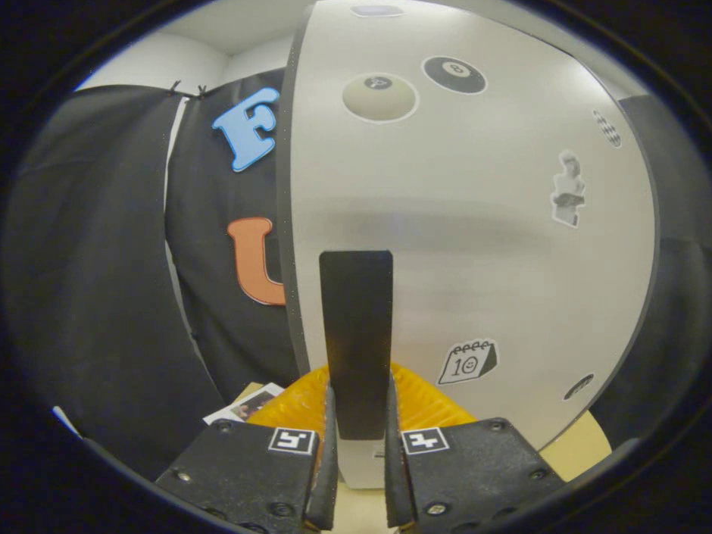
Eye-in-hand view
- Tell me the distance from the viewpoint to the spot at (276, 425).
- About 7.2cm.
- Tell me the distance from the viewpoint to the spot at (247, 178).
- About 70.7cm.
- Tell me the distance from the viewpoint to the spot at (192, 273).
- About 77.3cm.
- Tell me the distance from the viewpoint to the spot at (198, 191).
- About 73.9cm.
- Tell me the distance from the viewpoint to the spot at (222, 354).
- About 79.7cm.
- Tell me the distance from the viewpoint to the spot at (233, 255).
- About 74.5cm.
